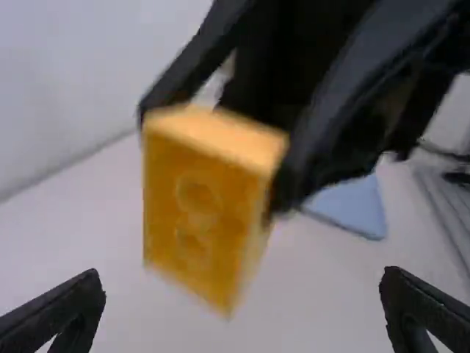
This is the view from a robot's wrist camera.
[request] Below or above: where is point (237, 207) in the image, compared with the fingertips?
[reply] Above.
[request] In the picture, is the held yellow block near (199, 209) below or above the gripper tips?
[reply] Above.
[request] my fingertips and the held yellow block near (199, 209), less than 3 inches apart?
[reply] Yes.
